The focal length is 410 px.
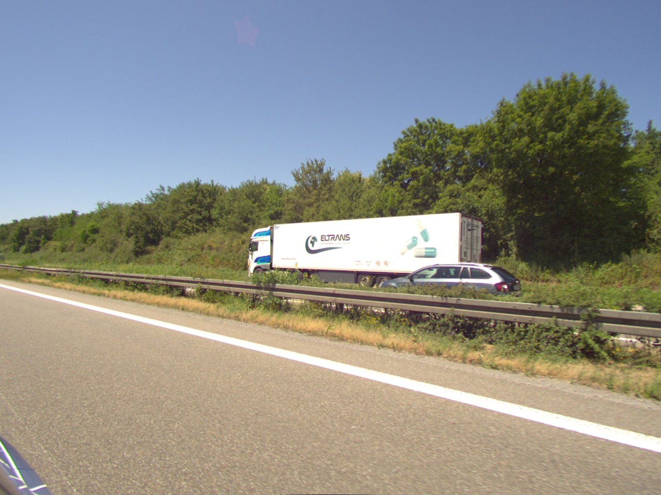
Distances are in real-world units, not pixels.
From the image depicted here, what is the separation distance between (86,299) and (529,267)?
13825 millimetres

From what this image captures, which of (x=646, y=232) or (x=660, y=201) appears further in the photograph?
(x=660, y=201)

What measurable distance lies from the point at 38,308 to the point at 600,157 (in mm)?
27204

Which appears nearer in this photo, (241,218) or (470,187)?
(470,187)

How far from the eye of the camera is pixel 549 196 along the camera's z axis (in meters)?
27.5

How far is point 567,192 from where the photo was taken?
92.0 ft

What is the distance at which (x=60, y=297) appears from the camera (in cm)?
1459

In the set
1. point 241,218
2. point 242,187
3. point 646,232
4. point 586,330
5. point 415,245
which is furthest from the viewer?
point 242,187

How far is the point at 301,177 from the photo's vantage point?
173 feet

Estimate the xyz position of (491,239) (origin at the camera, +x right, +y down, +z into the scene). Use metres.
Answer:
(7.13, -0.34, 18.26)

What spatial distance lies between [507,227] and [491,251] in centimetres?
135

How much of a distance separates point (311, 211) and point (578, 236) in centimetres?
2517

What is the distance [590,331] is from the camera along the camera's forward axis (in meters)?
5.51

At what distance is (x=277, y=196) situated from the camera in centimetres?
5793

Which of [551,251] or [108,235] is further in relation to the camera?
[108,235]

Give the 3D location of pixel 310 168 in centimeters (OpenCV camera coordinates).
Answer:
(-254, -946, 5031)

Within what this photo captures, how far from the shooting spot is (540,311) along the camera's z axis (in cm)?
618

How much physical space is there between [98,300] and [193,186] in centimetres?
5990

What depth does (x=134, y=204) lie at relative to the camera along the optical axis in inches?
3082

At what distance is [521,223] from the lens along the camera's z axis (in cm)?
1985

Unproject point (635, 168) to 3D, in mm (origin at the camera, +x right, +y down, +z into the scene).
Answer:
(18631, -4714, 25124)

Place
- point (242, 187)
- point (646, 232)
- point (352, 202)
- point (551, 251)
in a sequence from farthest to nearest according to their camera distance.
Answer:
point (242, 187), point (352, 202), point (551, 251), point (646, 232)

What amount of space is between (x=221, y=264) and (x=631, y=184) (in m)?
40.3
